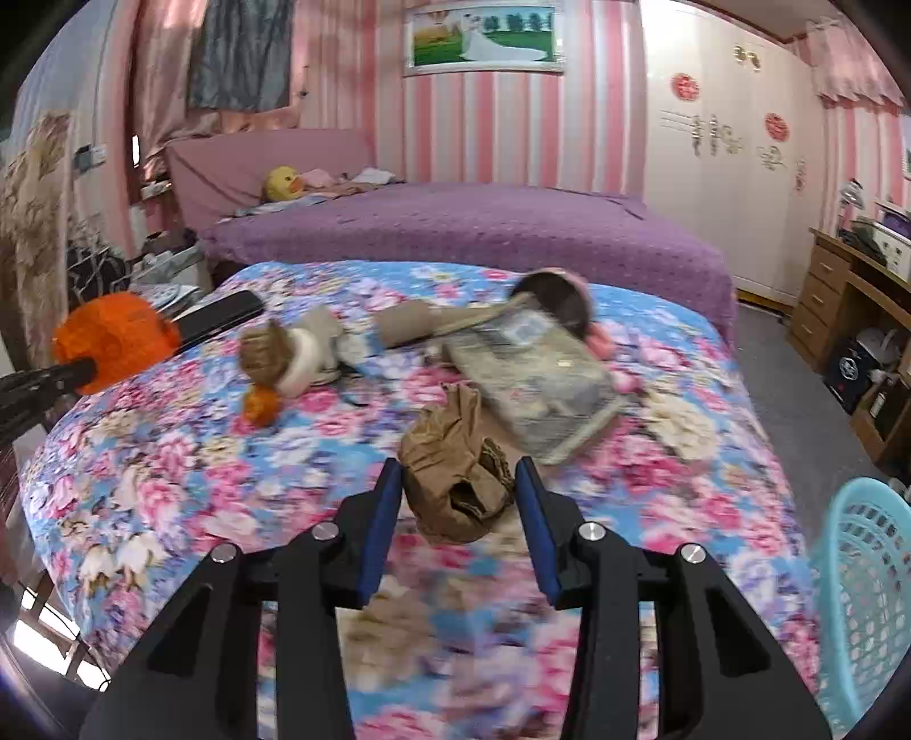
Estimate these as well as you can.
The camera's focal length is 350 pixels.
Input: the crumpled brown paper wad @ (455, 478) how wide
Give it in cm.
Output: About 3.5 cm
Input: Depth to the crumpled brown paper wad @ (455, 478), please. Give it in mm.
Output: About 106 mm
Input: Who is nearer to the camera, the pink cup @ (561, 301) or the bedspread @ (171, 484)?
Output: The bedspread
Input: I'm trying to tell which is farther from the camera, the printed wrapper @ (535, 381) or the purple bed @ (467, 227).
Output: The purple bed
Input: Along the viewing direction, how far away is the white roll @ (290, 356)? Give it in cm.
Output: About 24.6 cm
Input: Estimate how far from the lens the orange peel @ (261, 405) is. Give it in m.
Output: About 0.222 m
